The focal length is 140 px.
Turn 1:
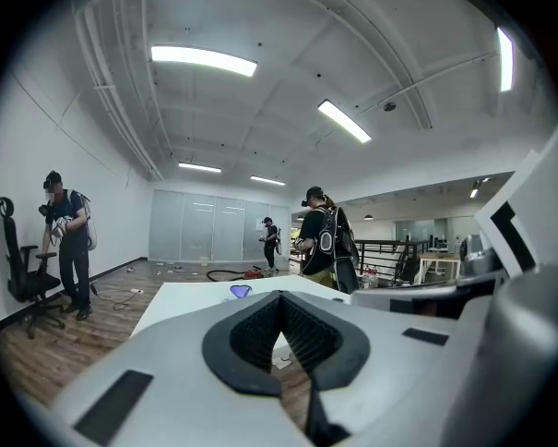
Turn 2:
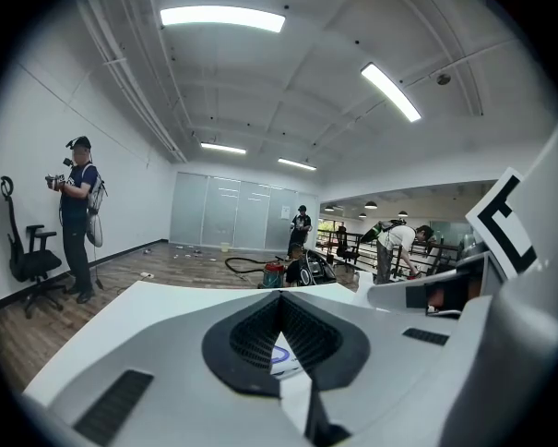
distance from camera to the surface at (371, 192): 3.2 m.
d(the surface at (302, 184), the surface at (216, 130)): 3.4 m.
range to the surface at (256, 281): 2.2 m.
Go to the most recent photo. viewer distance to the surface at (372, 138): 3.0 m.
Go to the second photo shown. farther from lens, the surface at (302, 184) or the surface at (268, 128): The surface at (302, 184).
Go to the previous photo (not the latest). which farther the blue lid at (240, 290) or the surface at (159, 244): The surface at (159, 244).
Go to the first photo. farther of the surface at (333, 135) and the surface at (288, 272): The surface at (288, 272).
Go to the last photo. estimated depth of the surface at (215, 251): 3.7 m.
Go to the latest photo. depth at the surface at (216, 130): 3.2 m.
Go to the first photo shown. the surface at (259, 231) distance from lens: 5.2 m.
